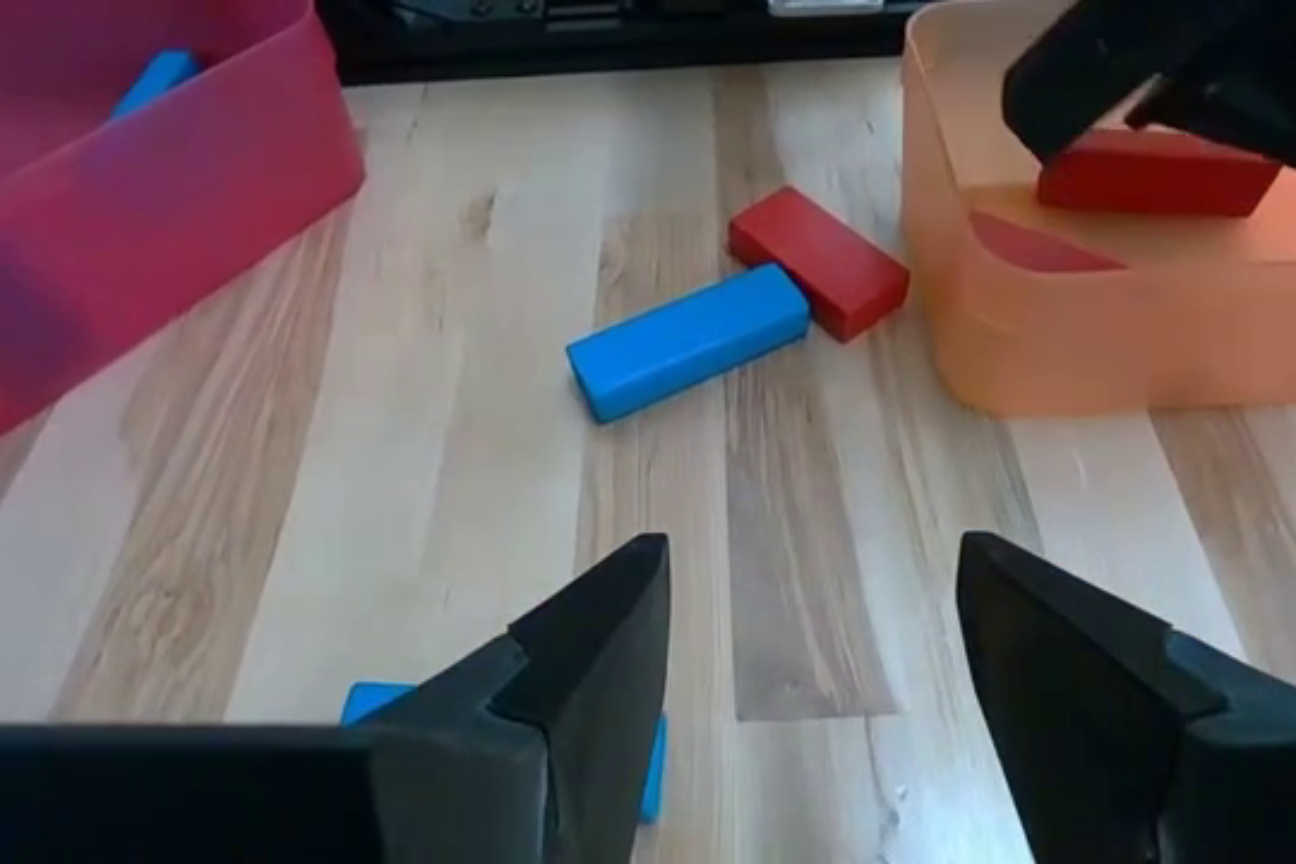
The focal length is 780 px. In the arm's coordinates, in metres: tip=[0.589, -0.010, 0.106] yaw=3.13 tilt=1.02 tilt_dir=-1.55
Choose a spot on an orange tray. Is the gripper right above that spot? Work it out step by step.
Orange tray: at (1158, 325)
Spot straight below the gripper: (799, 765)
Error right in the picture ≈ 0.101 m
Error up in the picture ≈ 0.101 m
Picture right, in the arm's axes = (cos(yaw), sin(yaw)) = (cos(3.13), sin(3.13)) = (-1.000, 0.012)
Picture up, in the arm's axes = (-sin(yaw), cos(yaw)) = (-0.012, -1.000)
Move = error right × picture right + error up × picture up = 0.101 × (-1.000, 0.012) + 0.101 × (-0.012, -1.000) = (-0.102, -0.100) m
Target = tip + move = (0.589, -0.010) + (-0.102, -0.100) = (0.487, -0.110) m
Length of the move = √((-0.102)² + (-0.100)²) = 0.143 m
Lined up (within 0.02 m)? 0.143 ≥ 0.02, so no
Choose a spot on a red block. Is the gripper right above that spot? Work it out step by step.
Red block: at (814, 258)
Spot straight below the gripper: (799, 765)
Error right in the picture ≈ 0.012 m
Error up in the picture ≈ 0.156 m
Picture right, in the arm's axes = (cos(yaw), sin(yaw)) = (cos(3.13), sin(3.13)) = (-1.000, 0.012)
Picture up, in the arm's axes = (-sin(yaw), cos(yaw)) = (-0.012, -1.000)
Move = error right × picture right + error up × picture up = 0.012 × (-1.000, 0.012) + 0.156 × (-0.012, -1.000) = (-0.014, -0.156) m
Target = tip + move = (0.589, -0.010) + (-0.014, -0.156) = (0.575, -0.166) m
Length of the move = √((-0.014)² + (-0.156)²) = 0.157 m
Lined up (within 0.02 m)? 0.157 ≥ 0.02, so no
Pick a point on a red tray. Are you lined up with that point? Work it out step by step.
Red tray: at (150, 178)
Spot straight below the gripper: (799, 765)
Error right in the picture ≈ -0.198 m
Error up in the picture ≈ 0.159 m
Picture right, in the arm's axes = (cos(yaw), sin(yaw)) = (cos(3.13), sin(3.13)) = (-1.000, 0.012)
Picture up, in the arm's axes = (-sin(yaw), cos(yaw)) = (-0.012, -1.000)
Move = error right × picture right + error up × picture up = -0.198 × (-1.000, 0.012) + 0.159 × (-0.012, -1.000) = (0.196, -0.161) m
Target = tip + move = (0.589, -0.010) + (0.196, -0.161) = (0.785, -0.171) m
Length of the move = √(0.196² + (-0.161)²) = 0.254 m
Lined up (within 0.02 m)? 0.254 ≥ 0.02, so no
